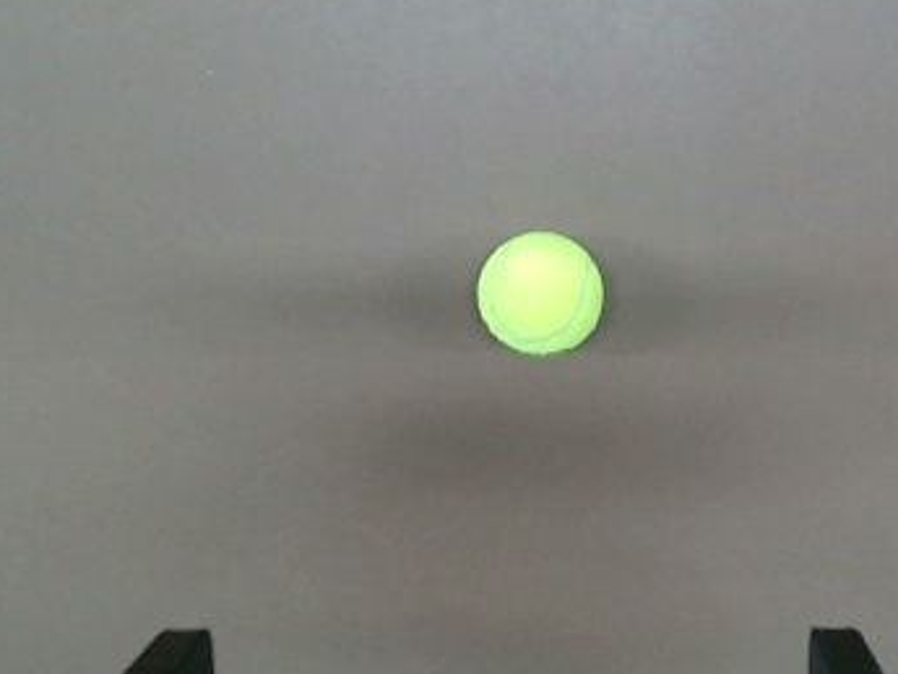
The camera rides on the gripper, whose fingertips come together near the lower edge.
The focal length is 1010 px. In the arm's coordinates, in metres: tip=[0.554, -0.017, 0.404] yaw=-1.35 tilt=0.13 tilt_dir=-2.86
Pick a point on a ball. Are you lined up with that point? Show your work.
Ball: pixel (537, 284)
Where the gripper would land: (551, 245)
Gap right in the picture ≈ -0.007 m
Gap up in the picture ≈ -0.017 m
Picture right, in the arm's axes = (cos(yaw), sin(yaw)) = (cos(-1.35), sin(-1.35)) = (0.219, -0.976)
Picture up, in the arm's axes = (-sin(yaw), cos(yaw)) = (0.976, 0.219)
Move = gap right · picture right + gap up · picture up = -0.007 · (0.219, -0.976) + (-0.017) · (0.976, 0.219) = (-0.018, 0.003) m
New position = tip + move = (0.554, -0.017) + (-0.018, 0.003) = (0.536, -0.014) m
Distance to move = √((-0.018)² + 0.003²) = 0.018 m
Lined up (within 0.02 m)? 0.018 < 0.02, so yes
